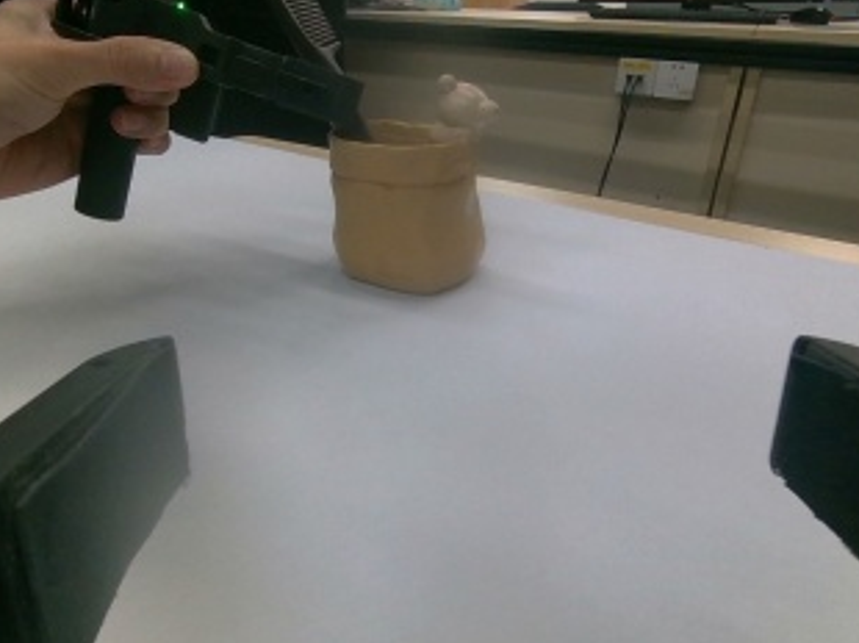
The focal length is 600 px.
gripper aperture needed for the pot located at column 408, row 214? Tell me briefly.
Probably around 0.075 meters.
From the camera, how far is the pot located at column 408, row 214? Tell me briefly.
Maybe 0.300 meters.
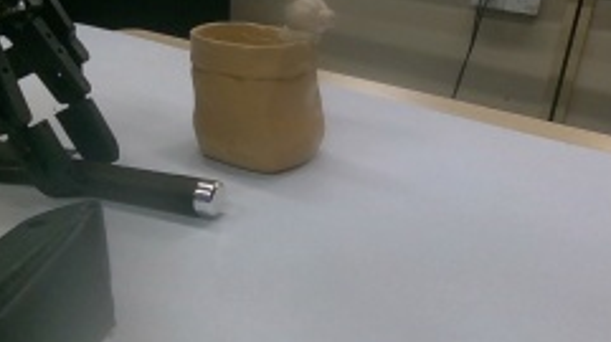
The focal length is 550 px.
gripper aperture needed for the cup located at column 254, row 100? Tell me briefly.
Probably around 0.078 meters.
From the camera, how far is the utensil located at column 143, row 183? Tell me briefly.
Maybe 0.288 meters.
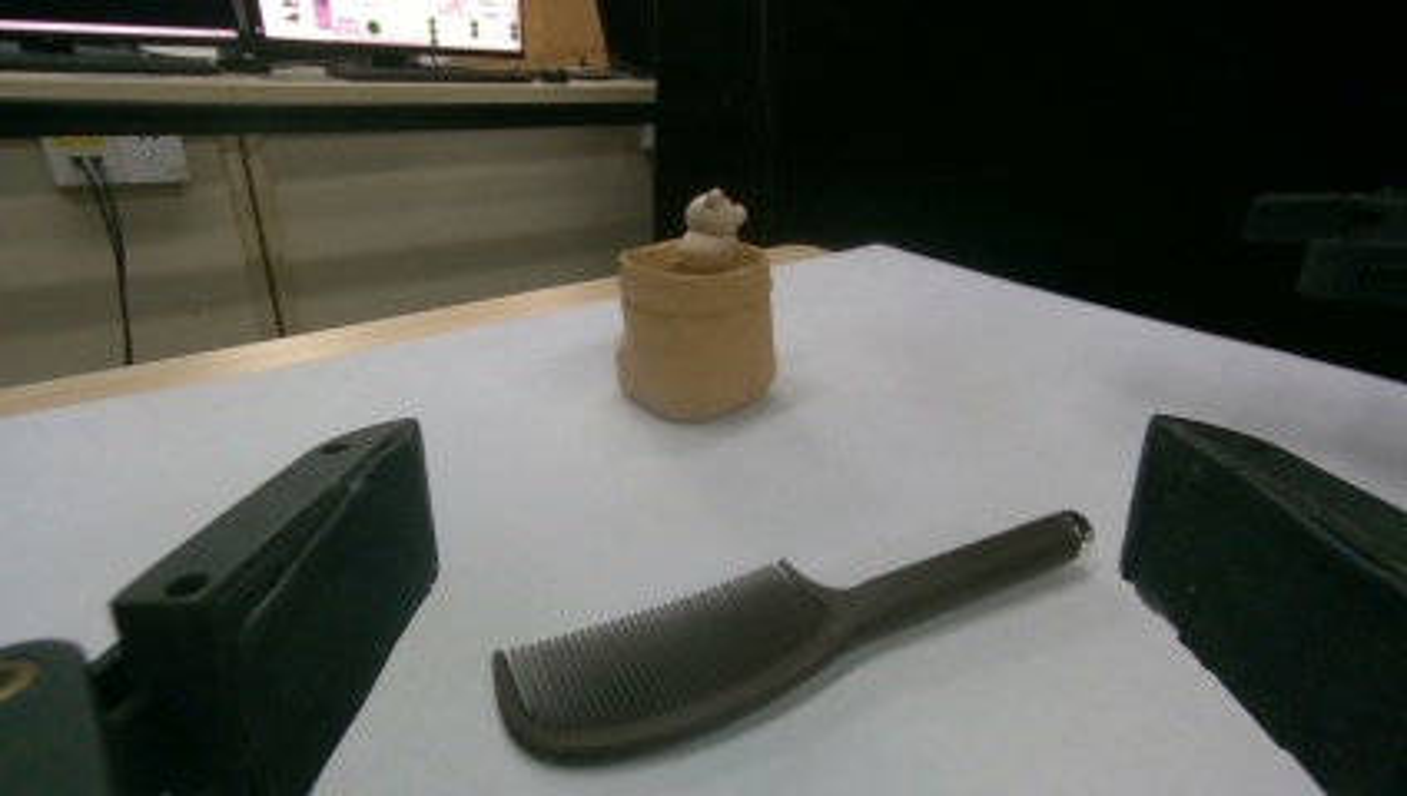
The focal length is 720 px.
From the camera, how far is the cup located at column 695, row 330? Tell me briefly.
Maybe 0.339 meters.
